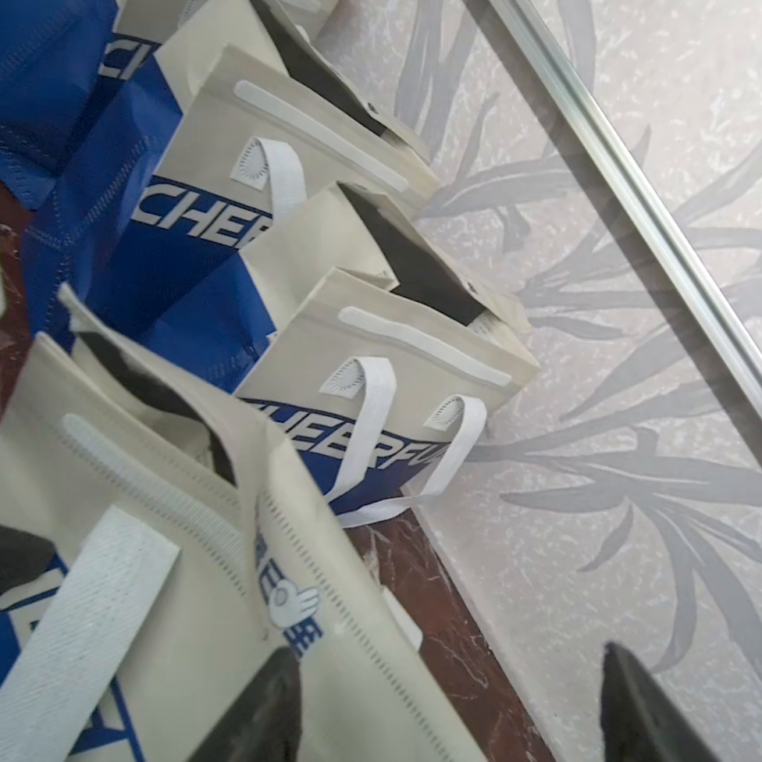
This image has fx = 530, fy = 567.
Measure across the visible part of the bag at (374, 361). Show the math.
Physical size ~ 17.7 cm
Opposite edges: (248, 246), (469, 448)
Apparent size = sqrt((469 - 248)**2 + (448 - 246)**2) = 299 px
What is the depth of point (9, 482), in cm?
17.7
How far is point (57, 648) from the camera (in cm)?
16.0
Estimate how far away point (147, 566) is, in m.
0.169
